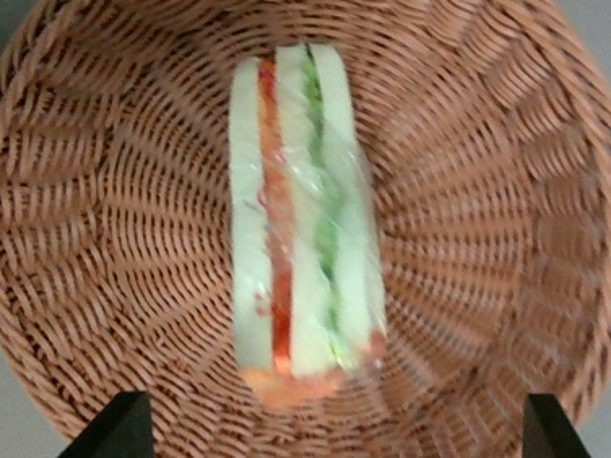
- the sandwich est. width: 5 cm
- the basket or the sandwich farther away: the basket
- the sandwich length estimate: 15 cm
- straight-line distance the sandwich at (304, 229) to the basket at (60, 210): 15 cm
